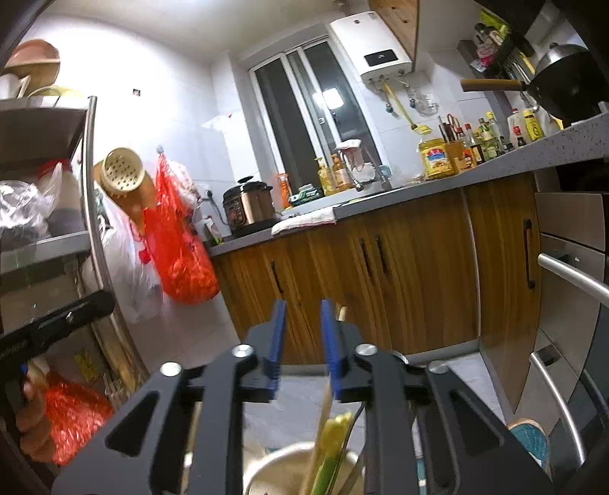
Query: Which would the camera see as farther away: the surface at <165, 222> or the surface at <426, 160>?
a. the surface at <426, 160>
b. the surface at <165, 222>
Result: a
Query: depth of the surface at <238, 64>
a. 105 centimeters
b. 149 centimeters
Result: b
Query: Distance, the surface at <366, 178> to the surface at <157, 265>?
a. 117 centimeters
b. 55 centimeters
c. 26 centimeters
Result: a
Query: Estimate the true distance between the surface at <165, 222> and the surface at <238, 64>.
a. 108 centimeters
b. 163 centimeters
Result: b
Query: Is it the surface at <233, 110> or the surface at <292, 283> that's farther from the camera?
a. the surface at <233, 110>
b. the surface at <292, 283>
Result: a
Query: What's the camera depth reading for the surface at <157, 265>?
a. 274 centimeters
b. 74 centimeters
c. 143 centimeters
d. 526 centimeters
Result: b
Query: Measure the surface at <292, 283> to the surface at <426, 160>, straight line.
a. 860 centimeters
b. 411 centimeters
c. 197 centimeters
d. 94 centimeters
Result: d
